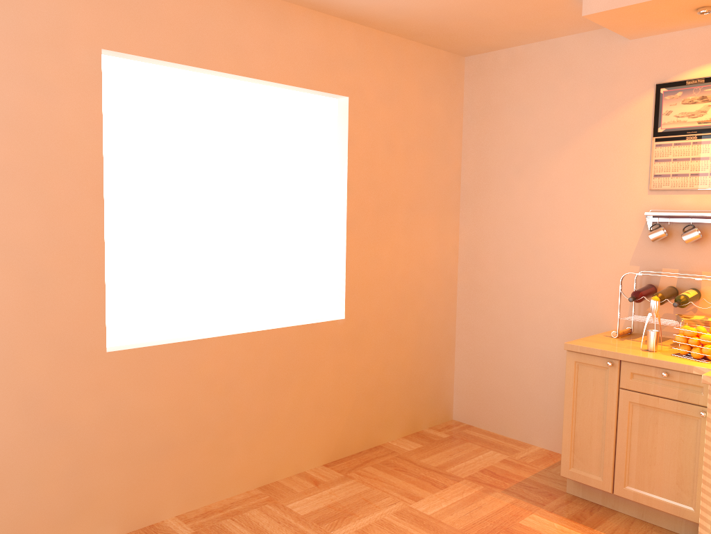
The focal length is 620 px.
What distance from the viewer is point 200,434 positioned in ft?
10.5

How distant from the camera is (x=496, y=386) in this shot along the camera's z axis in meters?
4.41

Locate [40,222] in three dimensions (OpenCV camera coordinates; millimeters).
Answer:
(-1329, -186, 2598)

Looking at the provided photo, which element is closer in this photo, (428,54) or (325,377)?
(325,377)

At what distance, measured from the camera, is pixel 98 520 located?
113 inches

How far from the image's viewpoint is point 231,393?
332 cm

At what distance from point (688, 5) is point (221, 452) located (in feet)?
10.8

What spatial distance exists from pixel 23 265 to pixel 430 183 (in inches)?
105

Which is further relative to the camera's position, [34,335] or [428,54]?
[428,54]

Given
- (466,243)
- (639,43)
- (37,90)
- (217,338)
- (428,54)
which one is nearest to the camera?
(37,90)

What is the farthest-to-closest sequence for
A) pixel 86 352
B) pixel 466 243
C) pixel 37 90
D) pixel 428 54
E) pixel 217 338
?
pixel 466 243 → pixel 428 54 → pixel 217 338 → pixel 86 352 → pixel 37 90

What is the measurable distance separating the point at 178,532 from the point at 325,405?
114 cm

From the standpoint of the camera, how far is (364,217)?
3.90m

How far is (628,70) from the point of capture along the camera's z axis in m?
3.64

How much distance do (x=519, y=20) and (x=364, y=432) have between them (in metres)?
2.72

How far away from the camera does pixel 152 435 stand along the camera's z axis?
3021 mm

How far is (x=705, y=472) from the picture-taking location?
2.76 metres

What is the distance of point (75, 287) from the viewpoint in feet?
8.91

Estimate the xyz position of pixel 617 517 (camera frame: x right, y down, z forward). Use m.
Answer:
(1.37, 1.31, 3.22)

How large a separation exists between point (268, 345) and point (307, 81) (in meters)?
1.52

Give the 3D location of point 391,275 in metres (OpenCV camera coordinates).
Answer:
(0.24, 0.06, 4.12)

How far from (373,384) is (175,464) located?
56.2 inches

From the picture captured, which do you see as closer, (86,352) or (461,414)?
(86,352)
